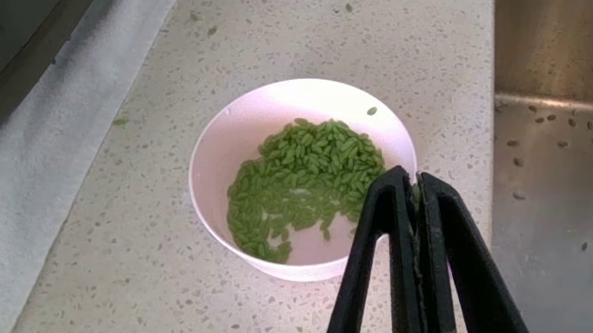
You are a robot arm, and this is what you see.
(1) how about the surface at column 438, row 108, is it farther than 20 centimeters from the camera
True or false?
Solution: true
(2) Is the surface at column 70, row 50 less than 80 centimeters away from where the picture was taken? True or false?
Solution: true
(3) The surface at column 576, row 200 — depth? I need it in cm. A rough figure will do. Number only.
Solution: 57
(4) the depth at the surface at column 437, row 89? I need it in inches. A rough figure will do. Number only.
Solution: 15
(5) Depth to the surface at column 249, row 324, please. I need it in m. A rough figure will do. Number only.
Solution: 0.30
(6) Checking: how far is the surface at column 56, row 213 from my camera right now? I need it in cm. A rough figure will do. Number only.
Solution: 35
